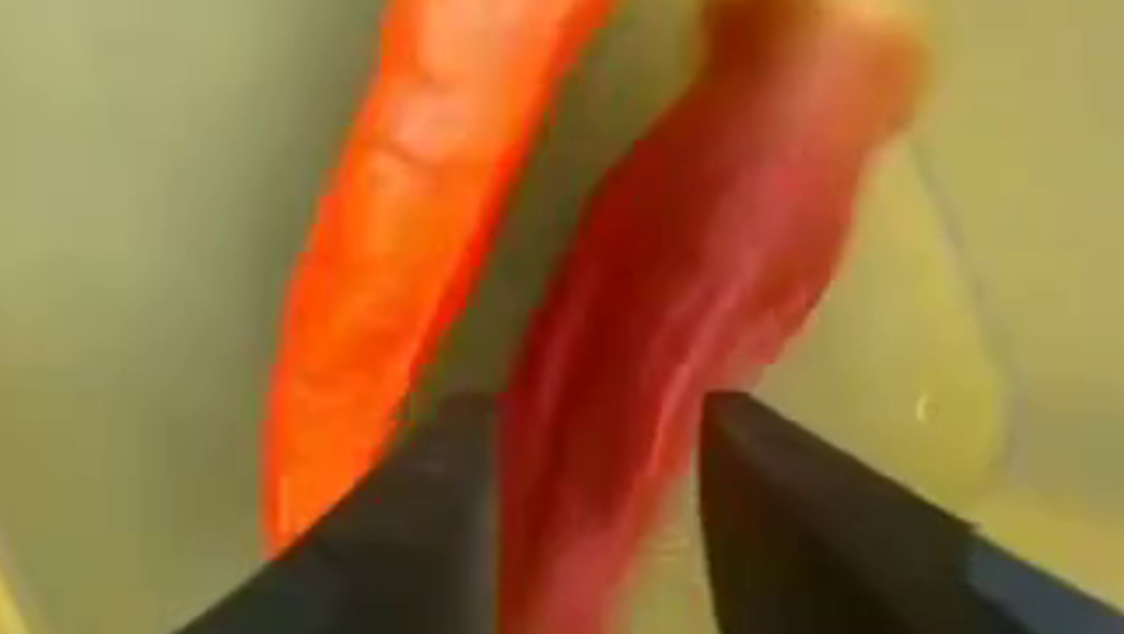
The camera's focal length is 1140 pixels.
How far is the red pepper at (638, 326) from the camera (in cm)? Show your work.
Actual size ≈ 3.1 cm
Endpoints: (554, 281), (746, 384)
Size in pixels = √((746 - 554)² + (384 - 281)²) = 218 px
Depth = focal length · actual size / size in pixels = 1140 · 3.1 / 218 = 16.2 cm
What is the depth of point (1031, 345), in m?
0.201
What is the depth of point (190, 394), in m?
0.176
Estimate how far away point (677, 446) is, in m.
0.158
